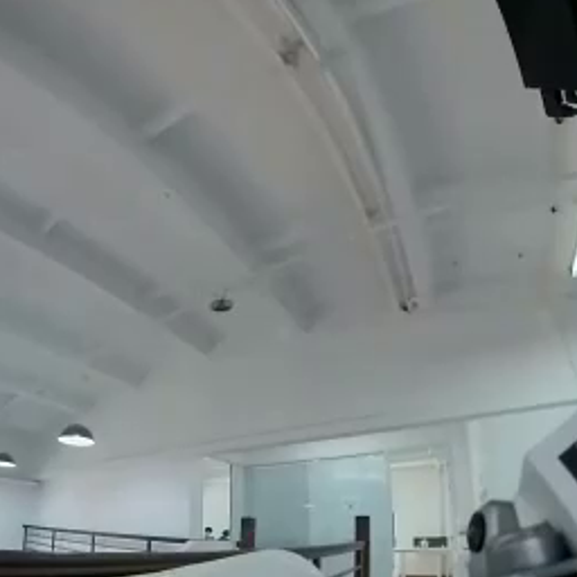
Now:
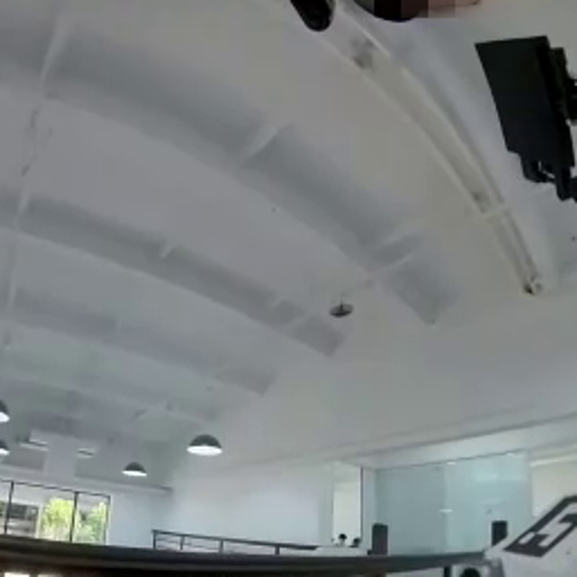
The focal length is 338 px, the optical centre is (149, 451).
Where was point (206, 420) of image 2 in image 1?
[78, 409]
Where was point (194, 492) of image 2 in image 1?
[66, 485]
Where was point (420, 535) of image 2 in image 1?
[285, 528]
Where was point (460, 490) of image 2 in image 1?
[322, 487]
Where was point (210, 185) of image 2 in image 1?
[106, 159]
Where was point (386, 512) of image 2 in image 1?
[253, 507]
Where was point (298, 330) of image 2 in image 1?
[177, 323]
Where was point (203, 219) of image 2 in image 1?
[94, 195]
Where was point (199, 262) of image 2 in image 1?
[84, 241]
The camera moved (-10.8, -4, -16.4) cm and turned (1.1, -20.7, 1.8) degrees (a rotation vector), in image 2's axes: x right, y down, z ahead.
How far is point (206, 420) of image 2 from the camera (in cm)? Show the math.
Match in image 1: (78, 409)
Lens distortion: small
Without the rotation = (78, 409) rotated by (-1.1, 20.7, -1.8) degrees = (200, 416)
Shift in x = 200 - 206 = -6 px, too small to triangulate
Depth by eye ≈ 632.9 cm
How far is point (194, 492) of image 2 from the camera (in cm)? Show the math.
Match in image 1: (66, 485)
Lens distortion: small
Without the rotation = (66, 485) rotated by (-1.1, 20.7, -1.8) degrees = (191, 491)
Shift in x = 191 - 194 = -3 px, too small to triangulate
Depth by eye ≈ 662.6 cm
